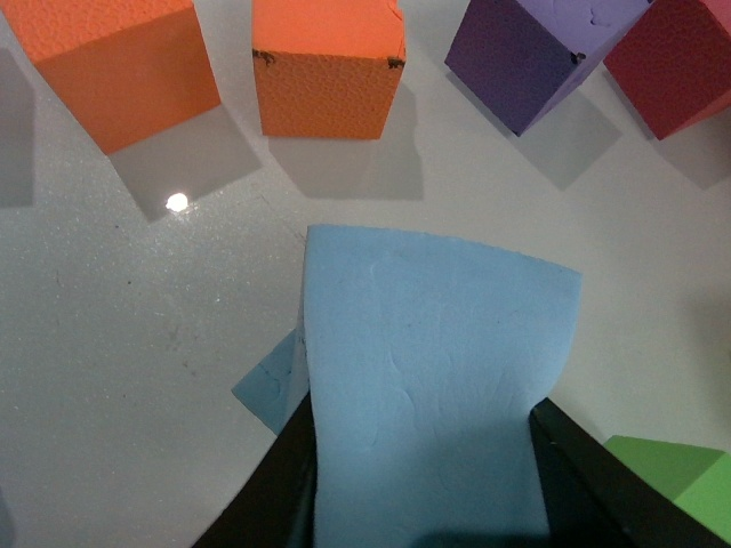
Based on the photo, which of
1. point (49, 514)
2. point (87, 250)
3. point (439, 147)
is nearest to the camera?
point (49, 514)

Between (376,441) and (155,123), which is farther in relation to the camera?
(155,123)

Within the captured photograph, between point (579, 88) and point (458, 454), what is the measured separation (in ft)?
0.86

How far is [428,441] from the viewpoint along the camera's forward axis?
8.1 cm

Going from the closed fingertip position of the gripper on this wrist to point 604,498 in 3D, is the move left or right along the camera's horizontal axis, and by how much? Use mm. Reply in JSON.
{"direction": "right", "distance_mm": 26}

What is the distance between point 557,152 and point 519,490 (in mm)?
221

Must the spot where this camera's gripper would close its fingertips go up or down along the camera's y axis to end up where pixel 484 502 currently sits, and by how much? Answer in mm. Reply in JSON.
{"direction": "down", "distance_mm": 18}

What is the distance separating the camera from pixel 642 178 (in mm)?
260

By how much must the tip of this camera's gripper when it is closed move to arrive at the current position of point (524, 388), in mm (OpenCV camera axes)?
(21, -1, -16)

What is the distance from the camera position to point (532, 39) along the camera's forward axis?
0.661ft

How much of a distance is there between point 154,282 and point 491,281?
167mm

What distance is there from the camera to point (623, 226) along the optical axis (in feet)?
0.82

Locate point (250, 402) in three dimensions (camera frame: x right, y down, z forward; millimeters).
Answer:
(-34, 36, 136)

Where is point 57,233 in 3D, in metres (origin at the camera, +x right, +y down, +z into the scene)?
(-0.140, -0.021, 0.205)

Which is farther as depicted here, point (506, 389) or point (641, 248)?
point (641, 248)

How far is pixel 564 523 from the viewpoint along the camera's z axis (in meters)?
0.07

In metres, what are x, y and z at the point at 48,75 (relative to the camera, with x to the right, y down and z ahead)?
(-0.113, -0.073, 0.161)

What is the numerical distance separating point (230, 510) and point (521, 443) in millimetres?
53

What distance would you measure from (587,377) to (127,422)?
213 millimetres

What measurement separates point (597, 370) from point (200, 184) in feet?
0.71

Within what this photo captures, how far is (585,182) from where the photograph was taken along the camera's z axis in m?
0.25

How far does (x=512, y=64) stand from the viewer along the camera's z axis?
21.9cm

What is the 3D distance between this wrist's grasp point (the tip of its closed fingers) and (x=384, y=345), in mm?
20

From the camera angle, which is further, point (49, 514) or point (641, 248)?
point (641, 248)

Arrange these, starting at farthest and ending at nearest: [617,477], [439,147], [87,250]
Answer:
[439,147] > [87,250] > [617,477]

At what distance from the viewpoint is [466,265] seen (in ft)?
0.30

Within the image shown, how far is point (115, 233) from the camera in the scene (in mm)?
209
